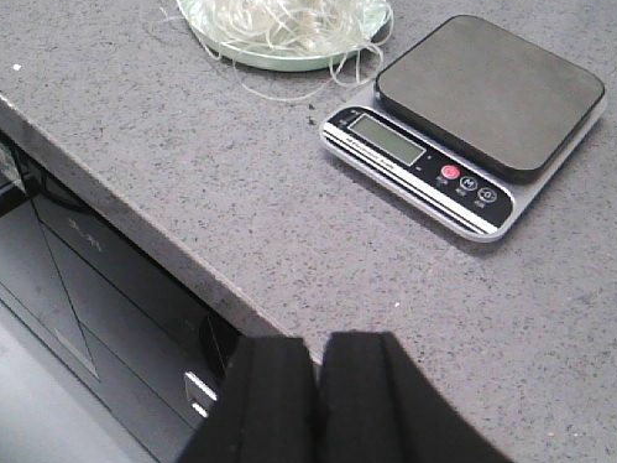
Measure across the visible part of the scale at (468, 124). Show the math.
Real size: about 14.2 cm
Opposite edges: (390, 65), (553, 174)
Size in pixels = sqrt((553 - 390)^2 + (174 - 65)^2) = 196 px
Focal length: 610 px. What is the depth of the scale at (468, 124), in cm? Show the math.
Distance from the camera = focal length * real size / size in pixels = 610 * 14.2 / 196 = 44.2 cm
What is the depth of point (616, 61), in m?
0.558
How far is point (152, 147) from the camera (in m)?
0.433
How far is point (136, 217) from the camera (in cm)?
40.1
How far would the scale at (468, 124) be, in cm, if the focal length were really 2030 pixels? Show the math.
Distance from the camera = focal length * real size / size in pixels = 2030 * 14.2 / 196 = 147.1 cm
